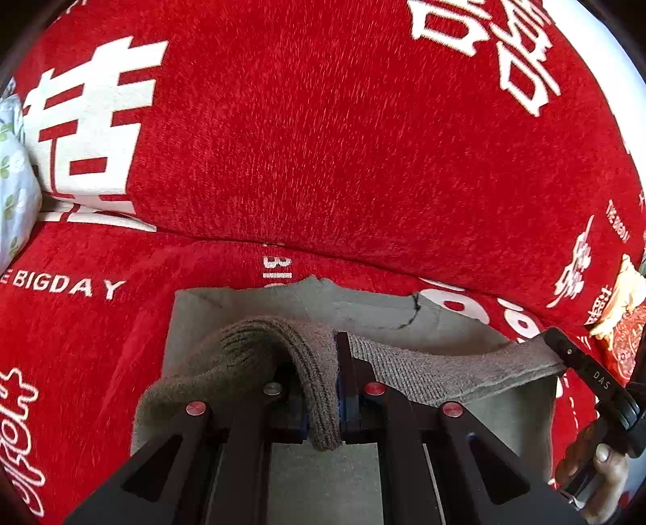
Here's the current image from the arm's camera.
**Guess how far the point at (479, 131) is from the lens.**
18.7 cm

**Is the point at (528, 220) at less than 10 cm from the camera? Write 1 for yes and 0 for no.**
0

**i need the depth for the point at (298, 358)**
8.7 cm

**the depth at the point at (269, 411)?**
7.0 cm

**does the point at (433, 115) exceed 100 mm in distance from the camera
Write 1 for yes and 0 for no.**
1

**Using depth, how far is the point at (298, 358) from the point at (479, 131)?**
26.5 cm

